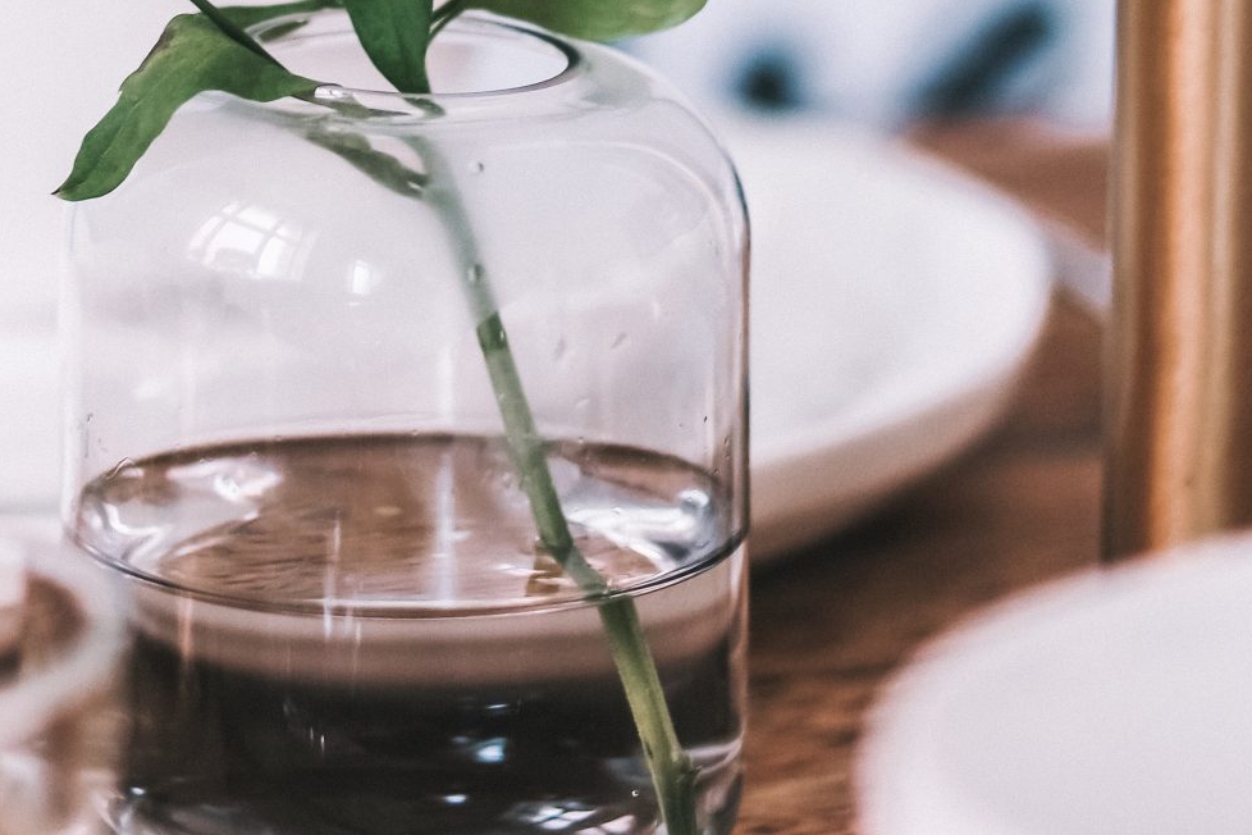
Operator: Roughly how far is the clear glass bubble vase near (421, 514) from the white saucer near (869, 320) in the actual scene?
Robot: Close to 0.195 m.
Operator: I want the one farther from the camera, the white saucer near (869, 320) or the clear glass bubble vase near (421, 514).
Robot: Probably the white saucer.
